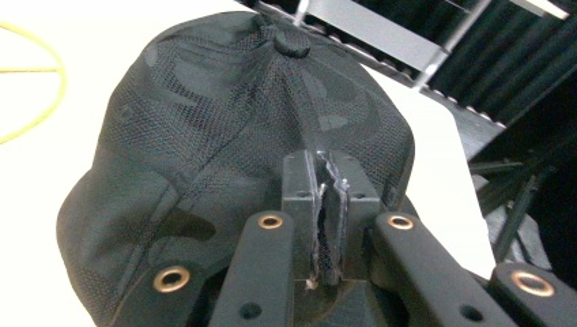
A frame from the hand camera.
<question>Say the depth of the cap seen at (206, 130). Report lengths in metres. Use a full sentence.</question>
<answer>The camera is separated from the cap seen at (206, 130) by 0.109 m.</answer>
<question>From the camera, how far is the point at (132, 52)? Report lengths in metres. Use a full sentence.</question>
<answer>Relative to the camera, the point at (132, 52) sits at a depth of 0.278 m.</answer>
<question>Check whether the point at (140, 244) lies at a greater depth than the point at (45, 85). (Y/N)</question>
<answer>N</answer>
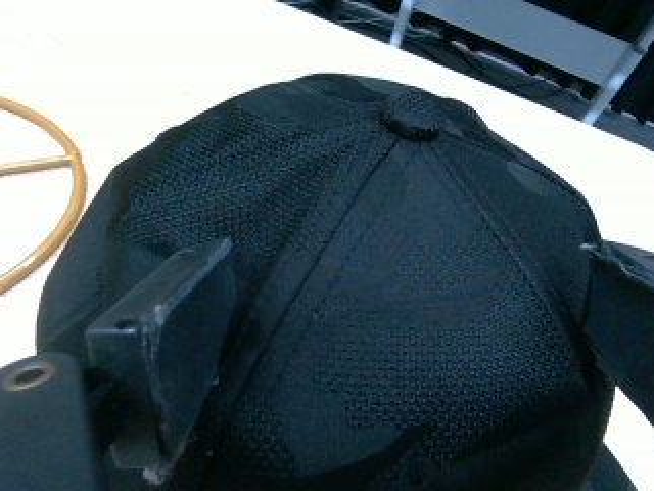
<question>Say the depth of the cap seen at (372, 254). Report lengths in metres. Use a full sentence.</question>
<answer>The camera is separated from the cap seen at (372, 254) by 0.091 m.</answer>
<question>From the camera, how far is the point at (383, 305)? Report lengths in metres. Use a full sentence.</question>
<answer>Relative to the camera, the point at (383, 305) sits at a depth of 0.086 m.</answer>
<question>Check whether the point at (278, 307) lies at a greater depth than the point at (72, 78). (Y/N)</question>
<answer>N</answer>
